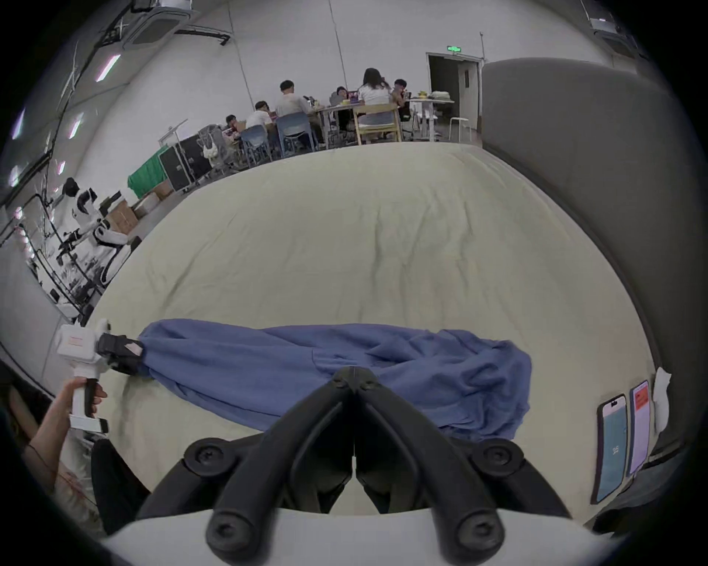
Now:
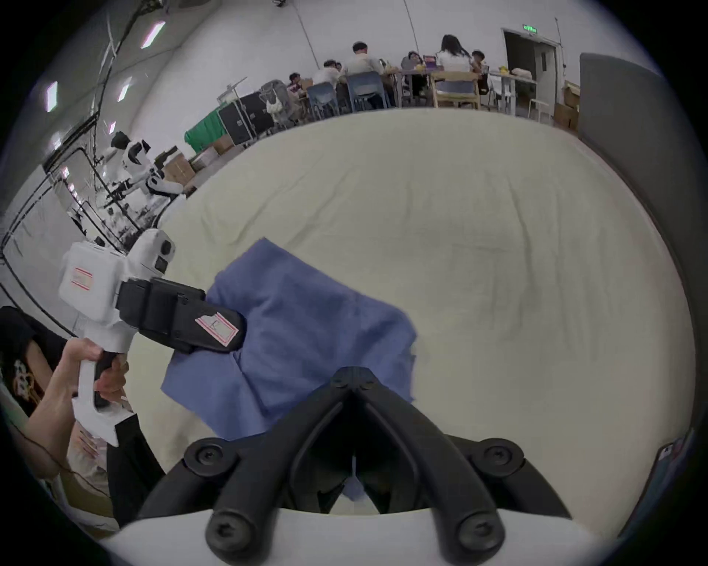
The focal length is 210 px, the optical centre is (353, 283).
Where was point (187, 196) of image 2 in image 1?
[132, 248]
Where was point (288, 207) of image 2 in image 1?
[208, 262]
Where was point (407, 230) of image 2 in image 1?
[282, 271]
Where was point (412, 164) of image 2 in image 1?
[301, 213]
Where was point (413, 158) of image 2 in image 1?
[304, 206]
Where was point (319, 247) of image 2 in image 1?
[225, 292]
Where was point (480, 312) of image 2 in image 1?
[323, 322]
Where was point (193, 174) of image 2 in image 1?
[135, 222]
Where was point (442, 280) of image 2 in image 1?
[299, 304]
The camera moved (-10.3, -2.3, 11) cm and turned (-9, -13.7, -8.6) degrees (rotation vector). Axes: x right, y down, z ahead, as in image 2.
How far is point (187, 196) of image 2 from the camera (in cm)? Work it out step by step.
In image 1: (132, 248)
Lens distortion: too large to triangulate
Depth ≈ 177.3 cm
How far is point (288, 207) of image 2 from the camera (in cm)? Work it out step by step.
In image 1: (208, 262)
Lens distortion: too large to triangulate
Depth ≈ 39.2 cm
